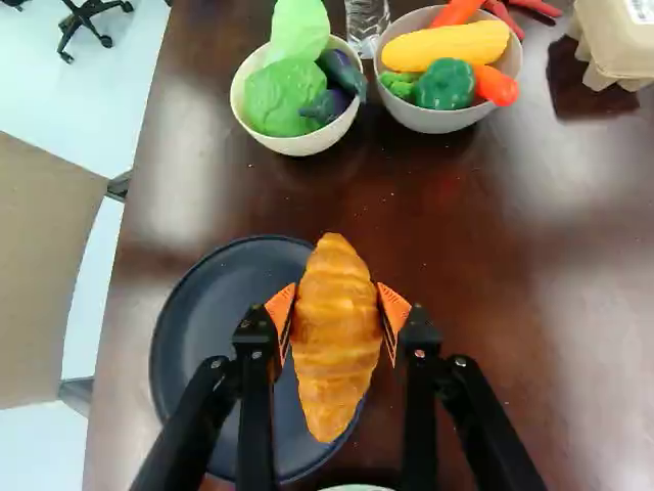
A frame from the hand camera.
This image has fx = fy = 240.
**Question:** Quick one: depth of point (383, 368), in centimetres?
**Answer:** 26.1 cm

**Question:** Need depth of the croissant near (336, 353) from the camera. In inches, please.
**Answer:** 6.1 in

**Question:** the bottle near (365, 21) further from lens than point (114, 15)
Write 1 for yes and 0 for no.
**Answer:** 0

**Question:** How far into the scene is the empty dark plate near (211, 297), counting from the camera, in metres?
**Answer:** 0.303 m

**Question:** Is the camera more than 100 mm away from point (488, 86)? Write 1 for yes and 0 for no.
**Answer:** 1

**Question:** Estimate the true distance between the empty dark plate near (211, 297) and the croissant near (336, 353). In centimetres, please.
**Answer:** 21.6 cm

